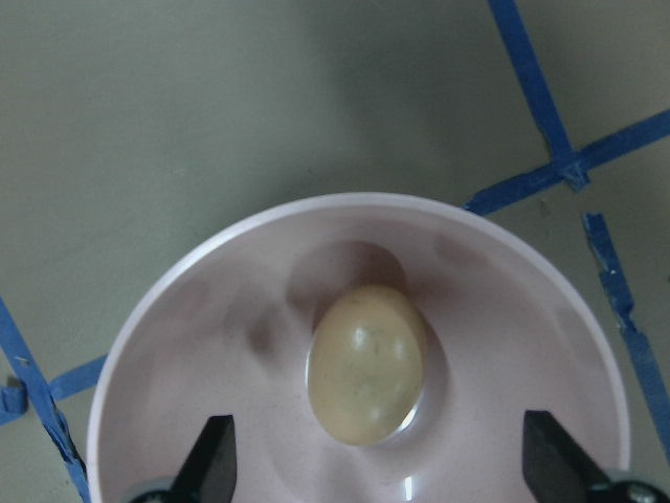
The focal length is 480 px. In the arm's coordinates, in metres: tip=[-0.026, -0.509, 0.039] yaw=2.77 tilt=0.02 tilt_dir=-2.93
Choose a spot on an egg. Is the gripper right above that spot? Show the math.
Egg: at (366, 362)
Spot straight below the gripper: (373, 420)
Offset right in the picture ≈ -0.001 m
Offset up in the picture ≈ 0.020 m
Picture right, in the arm's axes = (cos(yaw), sin(yaw)) = (cos(2.77), sin(2.77)) = (-0.932, 0.363)
Picture up, in the arm's axes = (-sin(yaw), cos(yaw)) = (-0.363, -0.932)
Move = offset right × picture right + offset up × picture up = -0.001 × (-0.932, 0.363) + 0.020 × (-0.363, -0.932) = (-0.006, -0.019) m
New position = tip + move = (-0.026, -0.509) + (-0.006, -0.019) = (-0.032, -0.528) m
Length of the move = √((-0.006)² + (-0.019)²) = 0.01992 m
Lined up (within 0.02 m)? 0.01992 < 0.02, so yes
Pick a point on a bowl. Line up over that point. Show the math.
Bowl: at (215, 341)
Spot straight below the gripper: (373, 420)
Offset right in the picture ≈ -0.057 m
Offset up in the picture ≈ 0.024 m
Picture right, in the arm's axes = (cos(yaw), sin(yaw)) = (cos(2.77), sin(2.77)) = (-0.932, 0.363)
Picture up, in the arm's axes = (-sin(yaw), cos(yaw)) = (-0.363, -0.932)
Move = offset right × picture right + offset up × picture up = -0.057 × (-0.932, 0.363) + 0.024 × (-0.363, -0.932) = (0.044, -0.043) m
New position = tip + move = (-0.026, -0.509) + (0.044, -0.043) = (0.018, -0.552) m
Length of the move = √(0.044² + (-0.043)²) = 0.062 m
Lined up before the move (within 0.02 m)? 0.062 ≥ 0.02, so no
